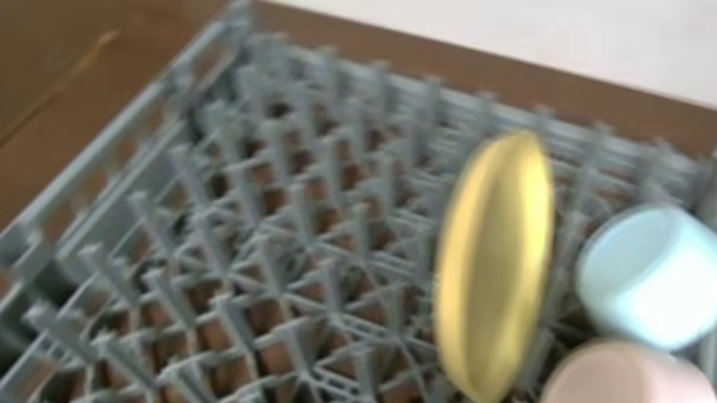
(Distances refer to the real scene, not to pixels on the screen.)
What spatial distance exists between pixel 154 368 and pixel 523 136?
329 millimetres

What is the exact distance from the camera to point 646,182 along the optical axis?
19.93 inches

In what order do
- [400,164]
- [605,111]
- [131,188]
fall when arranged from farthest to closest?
[605,111] > [400,164] > [131,188]

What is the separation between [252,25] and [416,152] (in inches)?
8.41

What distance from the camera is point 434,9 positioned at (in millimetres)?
684

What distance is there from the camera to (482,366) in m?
0.369

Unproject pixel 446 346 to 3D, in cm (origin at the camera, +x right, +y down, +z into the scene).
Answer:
(5.0, 8.2, 31.9)

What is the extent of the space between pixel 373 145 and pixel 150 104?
206 mm

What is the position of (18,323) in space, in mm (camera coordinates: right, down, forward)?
(-250, 92, 465)

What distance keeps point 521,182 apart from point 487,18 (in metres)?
0.315

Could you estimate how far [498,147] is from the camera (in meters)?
0.338

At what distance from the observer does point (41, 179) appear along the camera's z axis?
2.018 feet

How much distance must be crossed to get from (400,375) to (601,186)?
0.888ft

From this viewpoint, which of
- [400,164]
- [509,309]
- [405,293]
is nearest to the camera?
[509,309]

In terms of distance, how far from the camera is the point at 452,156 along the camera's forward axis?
0.568m

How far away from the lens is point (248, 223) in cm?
53.5

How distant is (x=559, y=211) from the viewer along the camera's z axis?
0.521 metres

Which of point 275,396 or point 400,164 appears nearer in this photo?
point 275,396

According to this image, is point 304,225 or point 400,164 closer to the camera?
point 304,225

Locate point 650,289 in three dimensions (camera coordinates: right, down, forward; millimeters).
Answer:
(193, 58, 358)

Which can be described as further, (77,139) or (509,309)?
(77,139)

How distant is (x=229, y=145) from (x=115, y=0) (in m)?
0.276

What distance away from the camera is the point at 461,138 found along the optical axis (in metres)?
0.582
